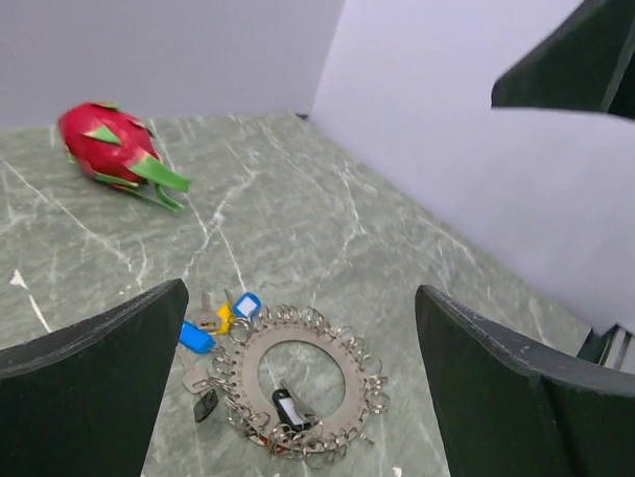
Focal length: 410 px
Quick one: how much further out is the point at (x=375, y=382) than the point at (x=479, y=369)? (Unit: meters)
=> 0.318 metres
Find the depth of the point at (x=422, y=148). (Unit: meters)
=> 0.772 metres
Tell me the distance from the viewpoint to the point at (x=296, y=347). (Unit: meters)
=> 0.414 metres
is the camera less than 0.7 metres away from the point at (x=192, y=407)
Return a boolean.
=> true
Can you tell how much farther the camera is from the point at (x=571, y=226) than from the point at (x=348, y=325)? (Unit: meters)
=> 0.176 metres
